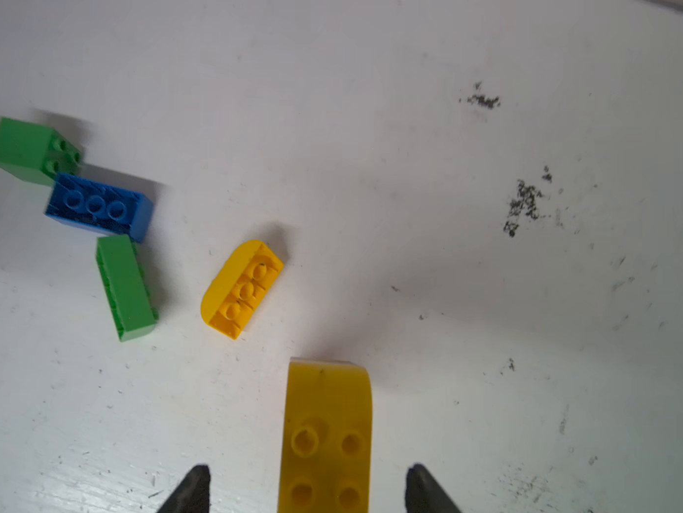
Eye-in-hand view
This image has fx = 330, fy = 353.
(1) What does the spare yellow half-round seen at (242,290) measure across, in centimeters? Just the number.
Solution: 3.7
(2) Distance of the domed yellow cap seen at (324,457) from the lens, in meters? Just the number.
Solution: 0.112
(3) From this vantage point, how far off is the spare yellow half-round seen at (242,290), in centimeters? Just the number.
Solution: 23.7
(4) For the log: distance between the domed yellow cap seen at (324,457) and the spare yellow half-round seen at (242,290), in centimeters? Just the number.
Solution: 14.6
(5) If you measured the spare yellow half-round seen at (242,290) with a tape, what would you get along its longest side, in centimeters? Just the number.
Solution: 6.4
